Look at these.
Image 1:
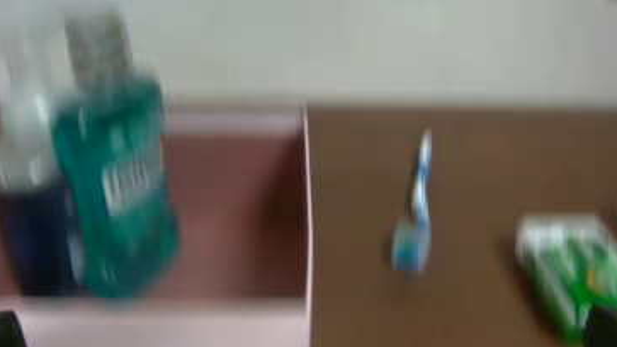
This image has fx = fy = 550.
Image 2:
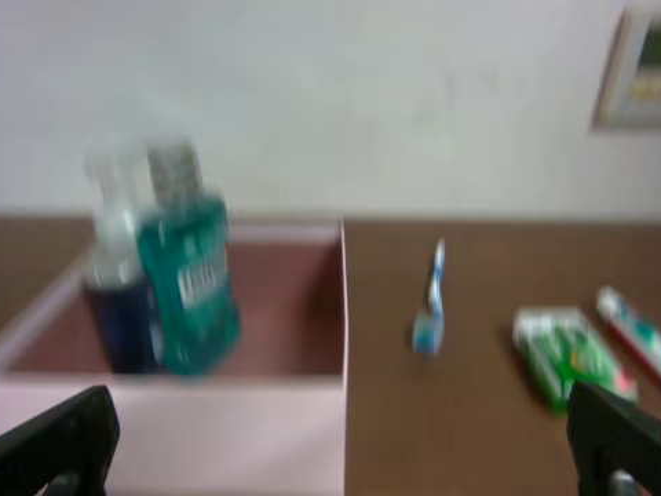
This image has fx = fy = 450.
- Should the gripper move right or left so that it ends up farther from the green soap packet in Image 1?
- left
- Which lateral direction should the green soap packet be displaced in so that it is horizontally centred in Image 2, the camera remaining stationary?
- left
